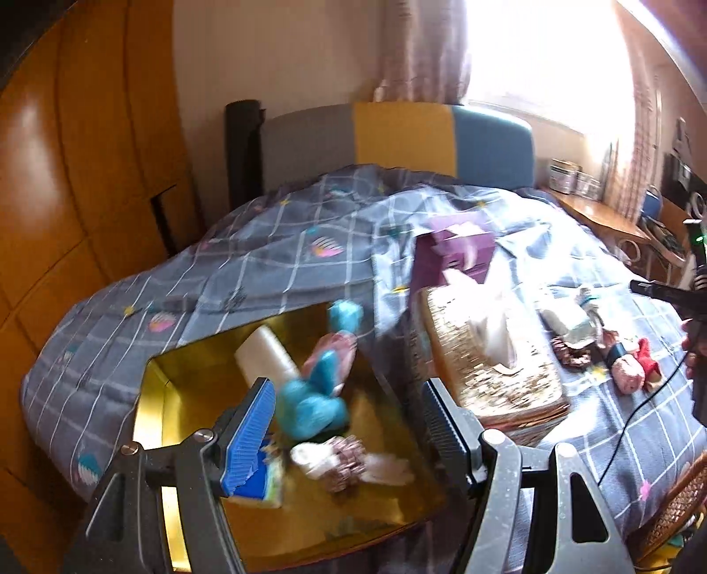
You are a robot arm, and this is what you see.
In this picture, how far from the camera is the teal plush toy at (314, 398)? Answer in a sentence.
The depth of the teal plush toy at (314, 398) is 23.0 centimeters.
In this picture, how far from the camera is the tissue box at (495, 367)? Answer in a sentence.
The depth of the tissue box at (495, 367) is 18.6 centimeters.
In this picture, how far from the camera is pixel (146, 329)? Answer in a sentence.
The depth of pixel (146, 329) is 42.3 centimeters.
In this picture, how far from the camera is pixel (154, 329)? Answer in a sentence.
The depth of pixel (154, 329) is 42.3 centimeters.
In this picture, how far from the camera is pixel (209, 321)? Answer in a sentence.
The depth of pixel (209, 321) is 42.6 centimeters.
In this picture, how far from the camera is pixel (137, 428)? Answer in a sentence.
The depth of pixel (137, 428) is 21.7 centimeters.
